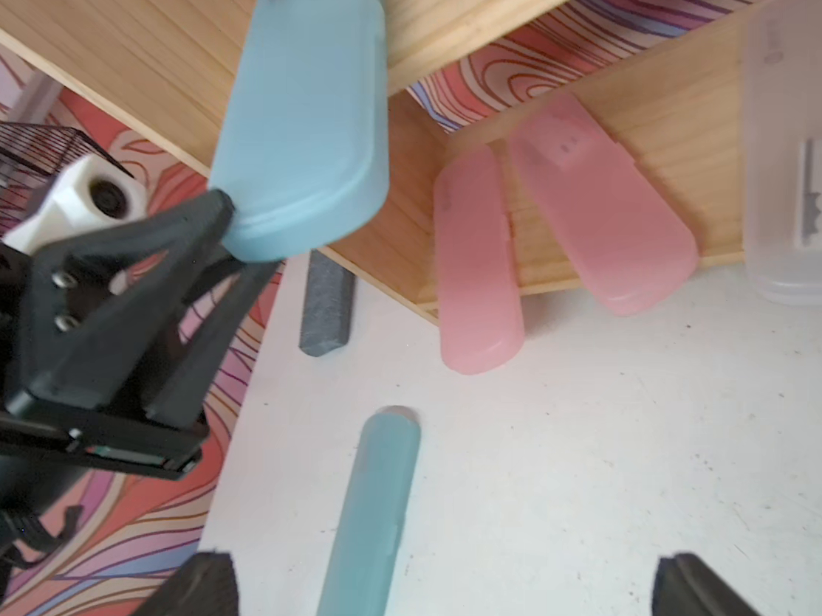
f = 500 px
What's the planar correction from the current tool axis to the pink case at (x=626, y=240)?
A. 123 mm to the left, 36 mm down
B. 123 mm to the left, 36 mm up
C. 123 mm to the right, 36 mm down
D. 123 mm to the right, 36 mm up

C

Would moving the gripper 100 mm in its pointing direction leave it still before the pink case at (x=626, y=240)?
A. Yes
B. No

A

